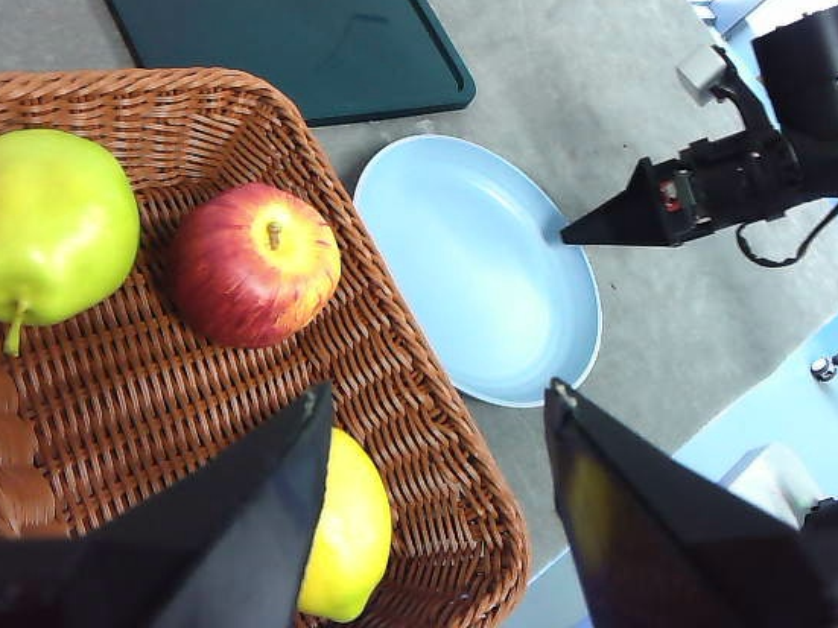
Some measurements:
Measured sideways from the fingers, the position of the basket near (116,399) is 14 centimetres left.
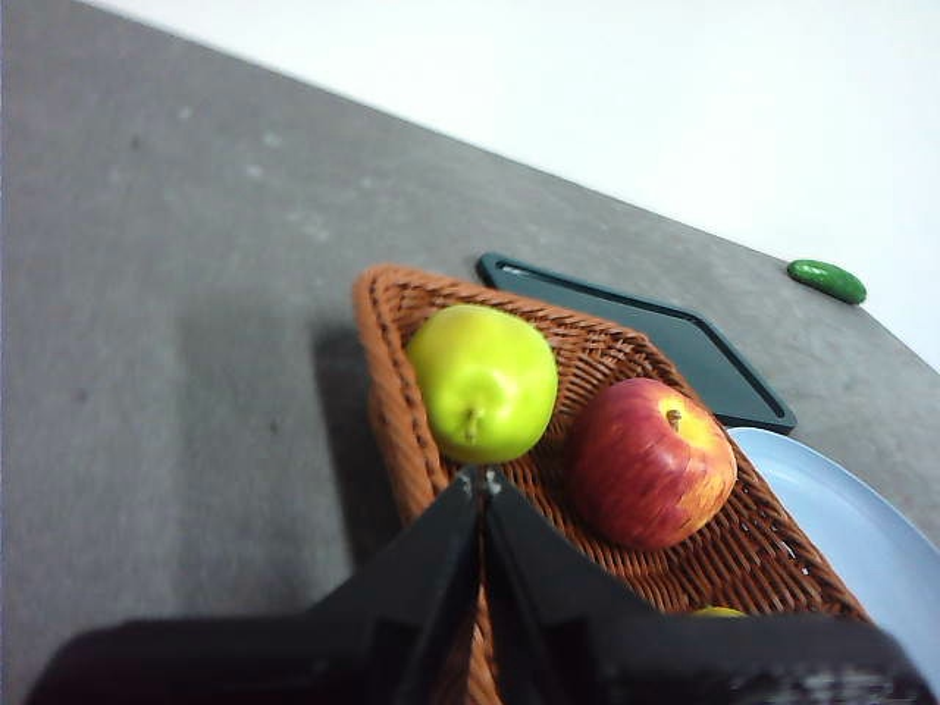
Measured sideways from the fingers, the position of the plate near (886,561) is 28 centimetres right.
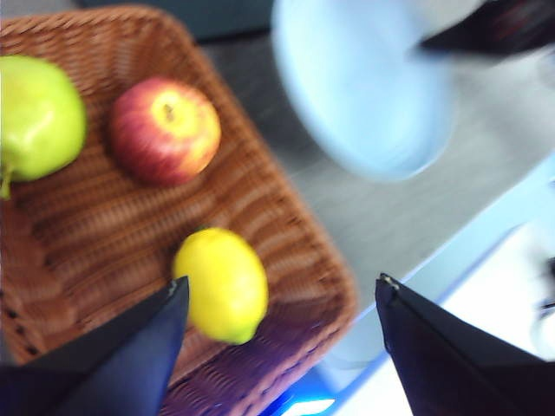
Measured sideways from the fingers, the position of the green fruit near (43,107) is 14 centimetres left.
